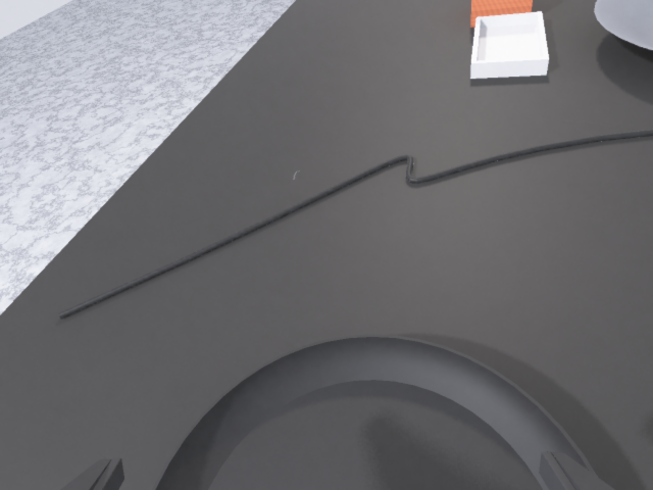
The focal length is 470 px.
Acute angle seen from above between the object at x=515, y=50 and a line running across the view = 75°
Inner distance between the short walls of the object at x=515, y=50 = 8.4 cm
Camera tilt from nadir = 48°
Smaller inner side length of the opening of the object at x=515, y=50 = 4.4 cm
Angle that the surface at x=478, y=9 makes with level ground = 90°
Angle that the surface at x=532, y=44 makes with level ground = 0°
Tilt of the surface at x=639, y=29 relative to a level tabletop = 23°
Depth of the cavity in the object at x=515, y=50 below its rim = 0.8 cm
